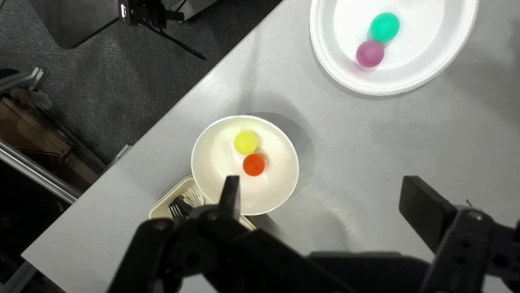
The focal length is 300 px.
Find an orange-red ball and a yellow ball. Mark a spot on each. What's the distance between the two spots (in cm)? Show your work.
Orange-red ball: at (253, 165), depth: about 51.2 cm
Yellow ball: at (245, 142), depth: about 49.9 cm
Difference across the image: about 4.1 cm
Depth difference = 51.2 - 49.9 = 1.3 cm
Total distance = sqrt(difference across the image^2 + depth difference^2) = sqrt(4.1^2 + 1.3^2) = 4.3 cm
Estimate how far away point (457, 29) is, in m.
0.419
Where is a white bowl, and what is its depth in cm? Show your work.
Location: (278, 184)
Edges: (195, 142), (296, 185)
Size in the image = sqrt((296 - 195)^2 + (185 - 142)^2) = 110 px
Real size: about 17.6 cm
Depth = focal length * real size / size in the image = 300 * 17.6 / 110 = 48.0 cm
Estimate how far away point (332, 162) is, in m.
0.536
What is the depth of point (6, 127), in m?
1.264
